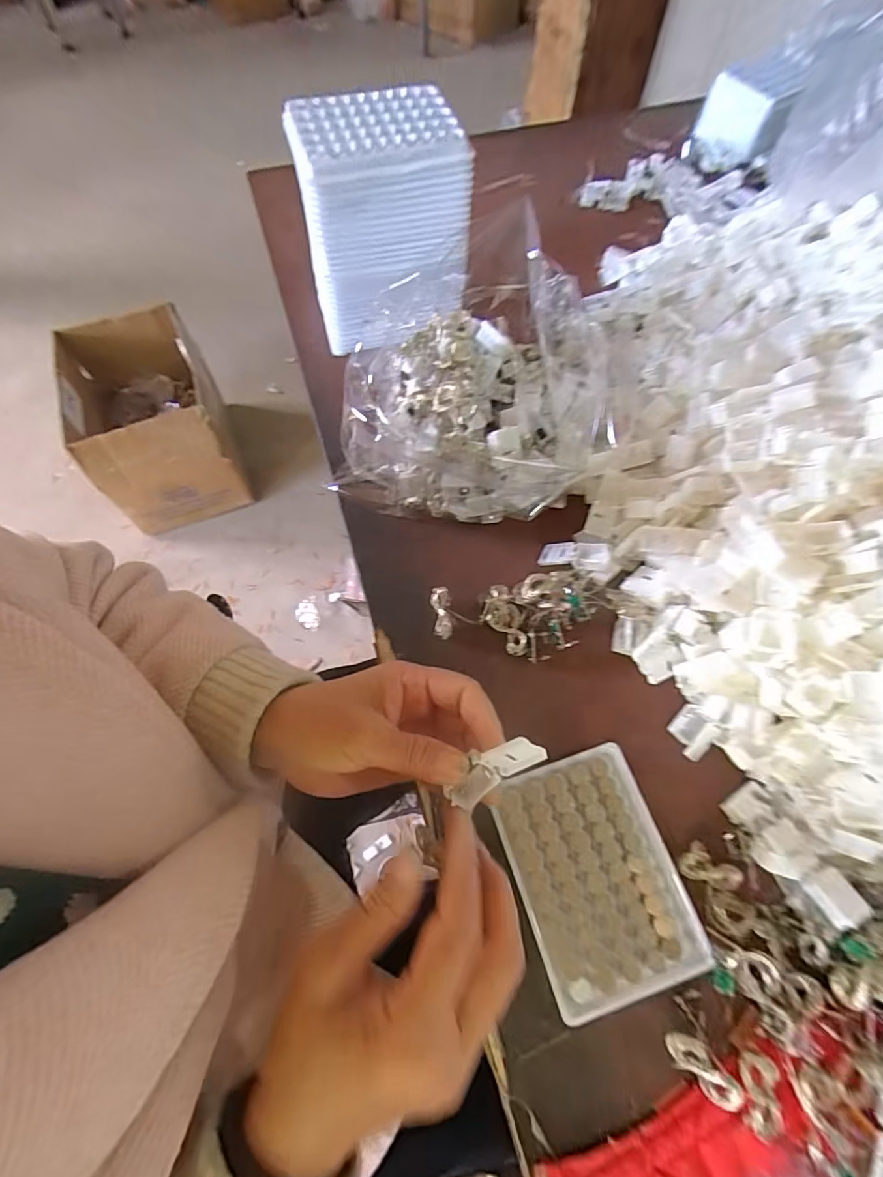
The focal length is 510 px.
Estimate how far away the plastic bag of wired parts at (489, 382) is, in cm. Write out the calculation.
Edges: (520, 200), (520, 520)
True size ≈ 25.9 cm
Apparent size = 520 − 200 = 320 px
Distance = focal length × true size ÷ apparent size = 510 × 25.9 ÷ 320 = 41.3 cm
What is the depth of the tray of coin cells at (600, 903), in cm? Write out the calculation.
Edges: (548, 762), (643, 1000)
True size ≈ 15.7 cm
Apparent size = √((643 − 548)² + (1000 − 762)²) = 256 px
Distance = focal length × true size ÷ apparent size = 510 × 15.7 ÷ 256 = 31.3 cm
